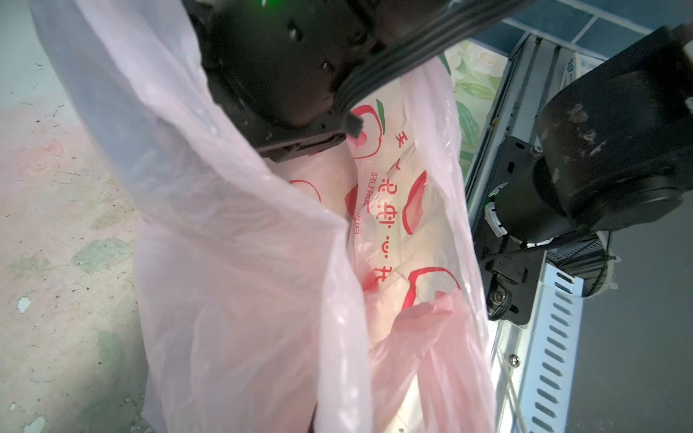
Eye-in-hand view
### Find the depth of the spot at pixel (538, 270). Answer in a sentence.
It's roughly 0.239 meters from the lens.

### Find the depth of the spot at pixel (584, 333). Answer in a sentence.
It's roughly 0.232 meters from the lens.

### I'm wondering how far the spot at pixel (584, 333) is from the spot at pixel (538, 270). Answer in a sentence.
I'd say 0.068 meters.

